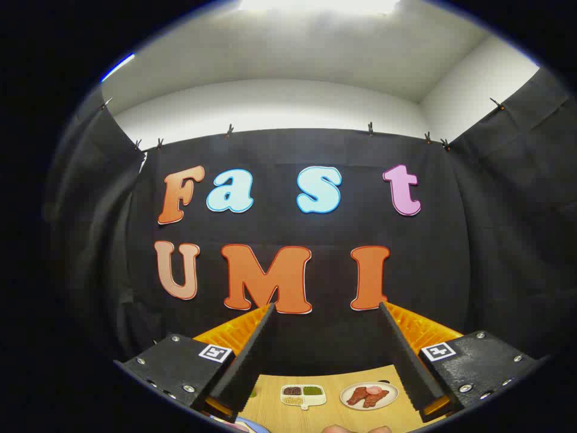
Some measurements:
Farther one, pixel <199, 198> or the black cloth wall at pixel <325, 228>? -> Pixel <199, 198>, by depth.
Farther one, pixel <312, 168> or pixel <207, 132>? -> Pixel <207, 132>, by depth.
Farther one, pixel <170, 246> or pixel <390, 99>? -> Pixel <390, 99>, by depth.
